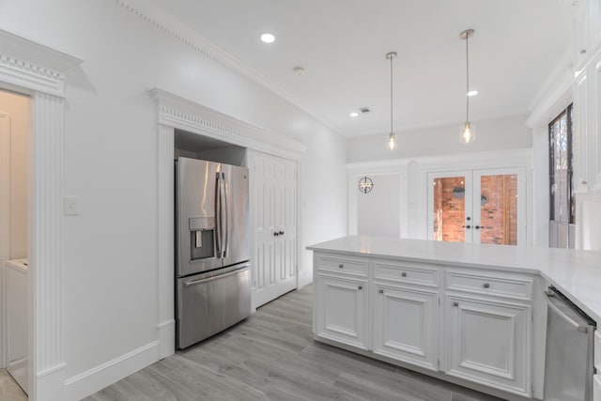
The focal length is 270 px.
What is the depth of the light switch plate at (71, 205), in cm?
177.8
